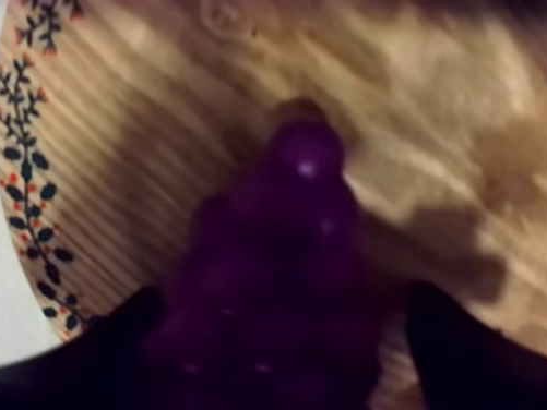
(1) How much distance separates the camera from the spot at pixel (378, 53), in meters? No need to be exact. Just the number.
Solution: 0.10
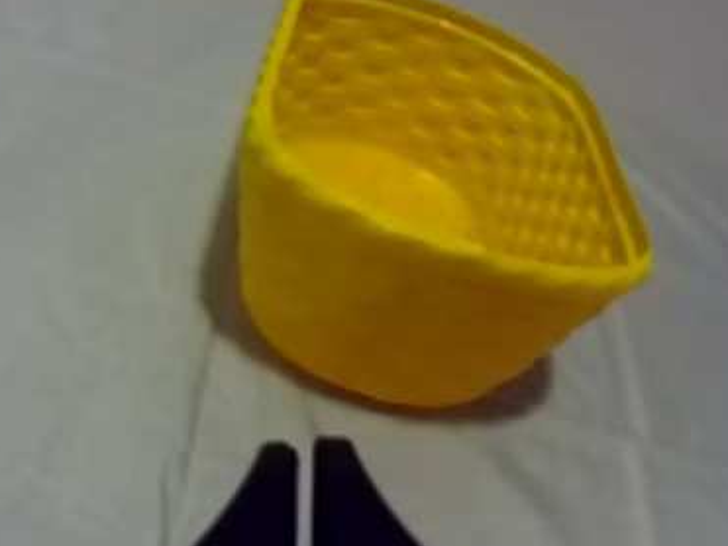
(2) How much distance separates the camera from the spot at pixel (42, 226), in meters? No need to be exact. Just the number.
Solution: 0.35
